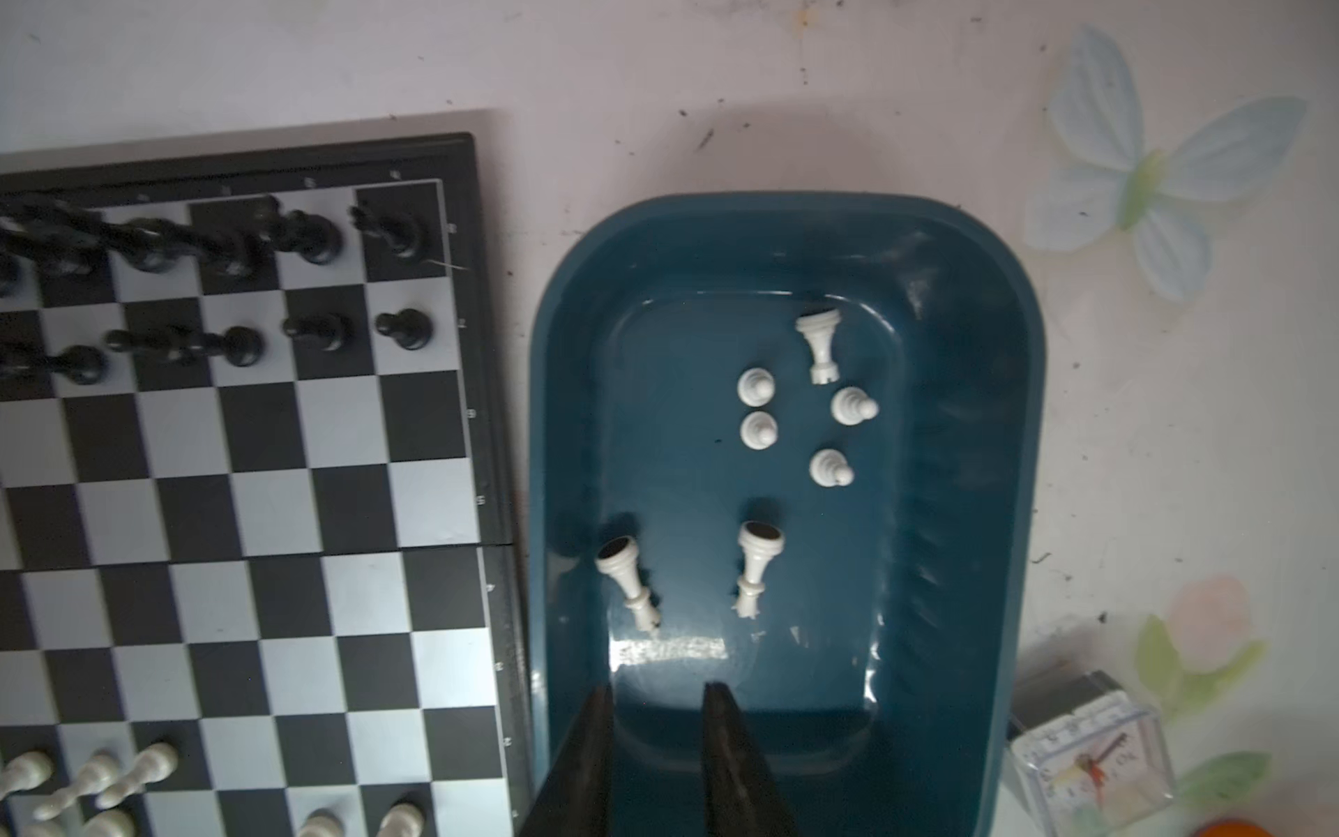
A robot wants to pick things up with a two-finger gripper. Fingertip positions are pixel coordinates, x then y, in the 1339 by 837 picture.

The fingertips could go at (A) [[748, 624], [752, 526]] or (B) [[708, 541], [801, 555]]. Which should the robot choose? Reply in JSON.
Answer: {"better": "B", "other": "finger_hits_object"}

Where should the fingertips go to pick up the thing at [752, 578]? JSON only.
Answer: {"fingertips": [[689, 537], [807, 579]]}

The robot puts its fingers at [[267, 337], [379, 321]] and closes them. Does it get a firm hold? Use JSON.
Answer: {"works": true}

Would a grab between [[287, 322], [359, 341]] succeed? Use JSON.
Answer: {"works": true}

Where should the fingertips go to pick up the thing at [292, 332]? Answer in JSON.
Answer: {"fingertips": [[301, 365], [345, 300]]}

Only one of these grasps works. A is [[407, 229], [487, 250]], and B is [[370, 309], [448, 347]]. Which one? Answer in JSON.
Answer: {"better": "B", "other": "misses"}

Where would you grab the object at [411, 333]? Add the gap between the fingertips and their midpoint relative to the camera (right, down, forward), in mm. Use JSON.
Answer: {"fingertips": [[371, 322], [449, 338]], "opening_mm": 32, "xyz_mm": [-100, -43, 191]}

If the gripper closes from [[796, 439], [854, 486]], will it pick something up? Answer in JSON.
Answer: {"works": true}

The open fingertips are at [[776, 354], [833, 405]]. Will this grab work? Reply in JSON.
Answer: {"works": false, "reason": "misses"}

